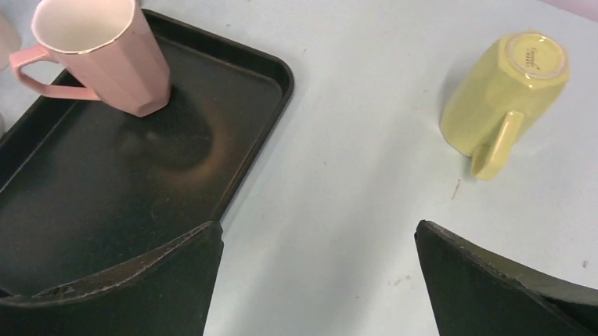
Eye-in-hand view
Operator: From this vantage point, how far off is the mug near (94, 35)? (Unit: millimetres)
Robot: 310
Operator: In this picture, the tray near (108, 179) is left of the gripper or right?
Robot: left
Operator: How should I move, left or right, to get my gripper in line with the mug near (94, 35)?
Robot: left
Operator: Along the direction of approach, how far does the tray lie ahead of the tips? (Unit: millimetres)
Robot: 145
